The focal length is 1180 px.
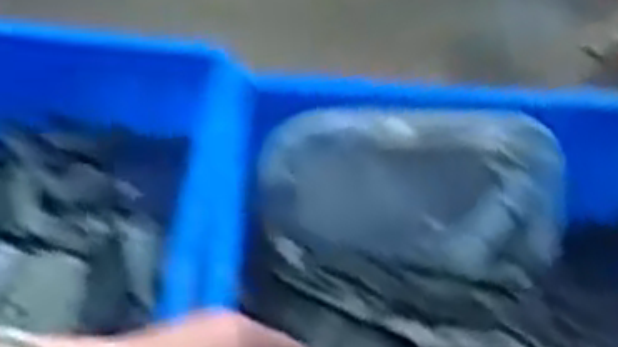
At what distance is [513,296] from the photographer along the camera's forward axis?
73.7 centimetres

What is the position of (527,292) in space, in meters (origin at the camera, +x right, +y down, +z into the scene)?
(0.138, 0.075, 0.741)

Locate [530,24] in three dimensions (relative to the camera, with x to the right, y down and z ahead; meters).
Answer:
(0.406, -0.274, 2.152)

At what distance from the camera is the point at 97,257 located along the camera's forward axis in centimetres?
72.7

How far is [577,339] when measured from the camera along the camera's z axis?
0.729 m

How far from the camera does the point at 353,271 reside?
30.20 inches

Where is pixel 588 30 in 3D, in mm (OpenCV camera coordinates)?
(506, -258, 2115)

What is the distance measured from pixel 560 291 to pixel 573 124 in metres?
0.114

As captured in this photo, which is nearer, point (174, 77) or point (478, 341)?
point (478, 341)

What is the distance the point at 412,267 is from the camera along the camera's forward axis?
76.1 cm

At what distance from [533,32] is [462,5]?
14.1 centimetres

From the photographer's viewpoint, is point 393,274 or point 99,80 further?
point 99,80

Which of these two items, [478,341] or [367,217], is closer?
[478,341]

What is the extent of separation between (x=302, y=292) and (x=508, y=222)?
141 millimetres

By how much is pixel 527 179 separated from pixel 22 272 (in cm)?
32.2

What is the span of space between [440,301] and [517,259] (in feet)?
0.206

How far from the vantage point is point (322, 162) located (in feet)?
2.568

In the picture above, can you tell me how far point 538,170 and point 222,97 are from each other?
0.232 meters

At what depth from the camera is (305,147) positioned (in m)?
0.781

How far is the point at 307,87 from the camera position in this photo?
801 millimetres

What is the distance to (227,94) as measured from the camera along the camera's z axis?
846 mm
